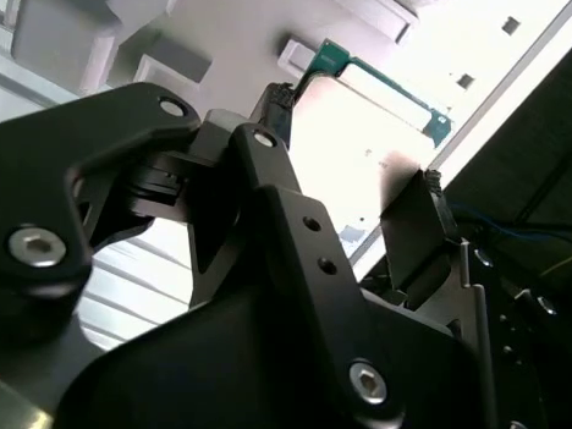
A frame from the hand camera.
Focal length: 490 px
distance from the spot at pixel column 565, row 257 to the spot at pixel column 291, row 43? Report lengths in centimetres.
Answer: Approx. 133.1 centimetres.
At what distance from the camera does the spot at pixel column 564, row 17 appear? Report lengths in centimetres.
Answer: Approx. 28.4 centimetres.
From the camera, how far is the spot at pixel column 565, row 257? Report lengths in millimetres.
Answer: Approx. 1331 millimetres.
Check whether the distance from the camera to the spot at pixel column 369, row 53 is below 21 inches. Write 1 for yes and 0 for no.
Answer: 1
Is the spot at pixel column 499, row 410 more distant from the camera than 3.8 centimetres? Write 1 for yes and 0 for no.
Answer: 1
